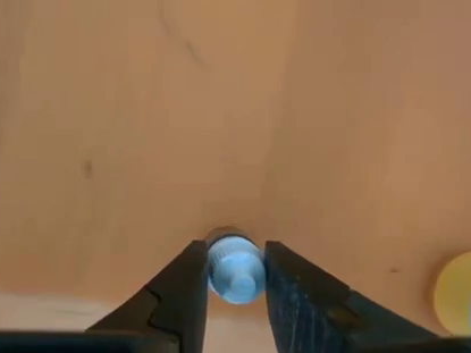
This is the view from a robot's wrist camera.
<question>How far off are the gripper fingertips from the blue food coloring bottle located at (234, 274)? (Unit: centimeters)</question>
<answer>1.2cm.</answer>
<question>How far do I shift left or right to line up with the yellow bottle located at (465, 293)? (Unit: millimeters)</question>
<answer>Right: 82mm.</answer>
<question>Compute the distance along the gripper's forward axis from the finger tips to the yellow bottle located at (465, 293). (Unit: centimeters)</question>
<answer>1.3cm.</answer>
